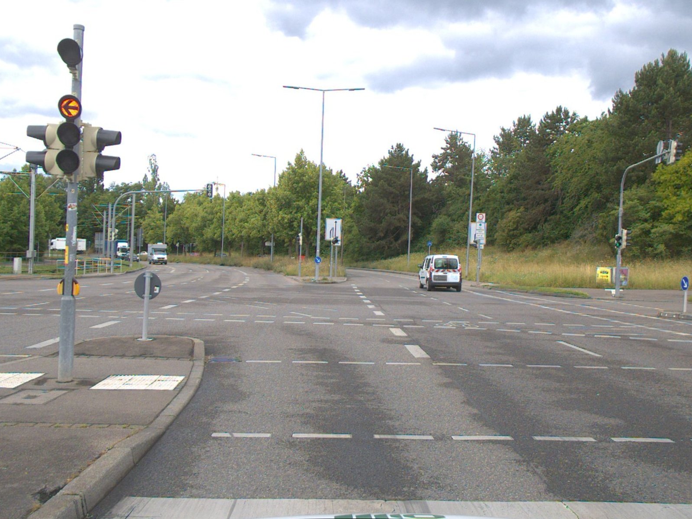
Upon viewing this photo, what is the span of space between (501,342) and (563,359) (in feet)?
6.72

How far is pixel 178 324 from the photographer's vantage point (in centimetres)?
1515

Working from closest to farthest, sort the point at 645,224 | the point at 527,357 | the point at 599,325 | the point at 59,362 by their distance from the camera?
the point at 59,362
the point at 527,357
the point at 599,325
the point at 645,224

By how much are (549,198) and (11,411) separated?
230ft

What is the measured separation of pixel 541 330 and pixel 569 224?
5549cm

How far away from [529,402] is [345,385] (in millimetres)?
2153

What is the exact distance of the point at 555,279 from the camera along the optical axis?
40.2 m

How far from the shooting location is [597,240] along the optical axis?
62.3 metres

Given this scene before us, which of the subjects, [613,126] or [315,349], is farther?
[613,126]

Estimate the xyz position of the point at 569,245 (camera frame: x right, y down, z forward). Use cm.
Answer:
(2096, -125, 6514)

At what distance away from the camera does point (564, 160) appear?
2441 inches

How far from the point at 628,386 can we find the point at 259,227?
72.2m

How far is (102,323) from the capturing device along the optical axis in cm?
1490

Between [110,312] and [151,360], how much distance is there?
9242 millimetres

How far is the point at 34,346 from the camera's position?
36.8 ft

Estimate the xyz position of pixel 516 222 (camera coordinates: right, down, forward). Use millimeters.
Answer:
(17451, -3640, 71279)

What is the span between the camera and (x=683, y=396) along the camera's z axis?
26.1ft

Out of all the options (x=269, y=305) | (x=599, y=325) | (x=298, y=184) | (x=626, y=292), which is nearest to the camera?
(x=599, y=325)

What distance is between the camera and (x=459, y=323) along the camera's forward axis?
16.8 m

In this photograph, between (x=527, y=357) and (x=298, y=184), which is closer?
(x=527, y=357)

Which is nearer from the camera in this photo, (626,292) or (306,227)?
(626,292)

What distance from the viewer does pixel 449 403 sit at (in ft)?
24.4

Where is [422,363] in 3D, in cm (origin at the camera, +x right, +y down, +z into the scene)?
(112, 144, 1012)
